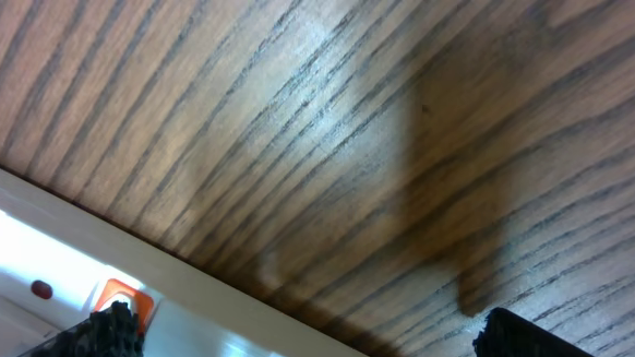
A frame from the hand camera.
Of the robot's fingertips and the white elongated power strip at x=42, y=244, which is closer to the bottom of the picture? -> the robot's fingertips
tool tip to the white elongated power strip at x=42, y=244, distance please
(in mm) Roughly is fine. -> 81
